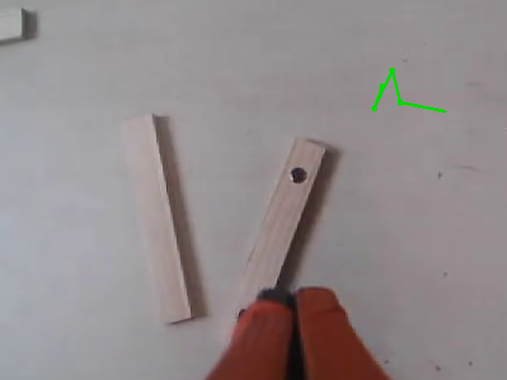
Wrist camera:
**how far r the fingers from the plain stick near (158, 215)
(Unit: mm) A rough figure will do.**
223

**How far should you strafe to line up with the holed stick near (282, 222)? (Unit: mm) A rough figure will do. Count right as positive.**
-6

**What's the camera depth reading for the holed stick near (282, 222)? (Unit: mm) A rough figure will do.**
311

